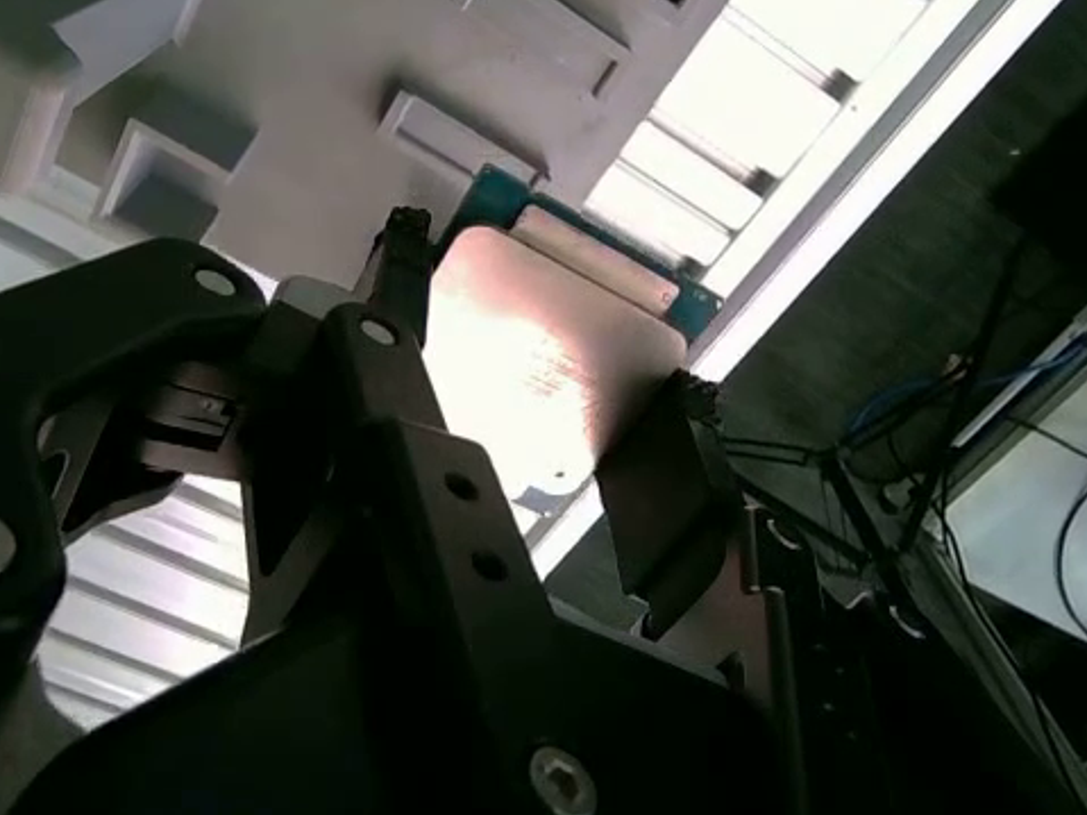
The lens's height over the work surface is 30.2 cm.
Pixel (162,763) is 26.7 cm above the work surface.
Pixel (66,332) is 22.7 cm above the work surface.
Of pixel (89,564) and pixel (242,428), pixel (242,428) is higher.
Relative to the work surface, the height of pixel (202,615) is 0.0 cm.
